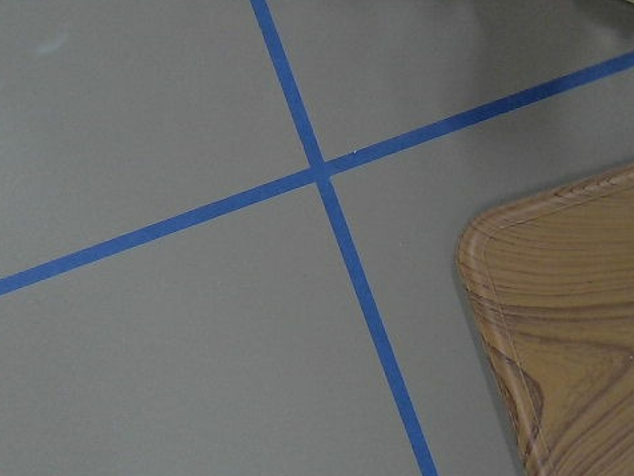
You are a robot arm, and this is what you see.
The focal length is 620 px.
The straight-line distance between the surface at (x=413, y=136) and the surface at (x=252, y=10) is 0.14 m.
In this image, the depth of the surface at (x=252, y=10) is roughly 0.42 m.
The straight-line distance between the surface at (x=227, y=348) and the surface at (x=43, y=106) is 0.20 m.
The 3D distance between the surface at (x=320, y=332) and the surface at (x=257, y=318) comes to 0.04 m.
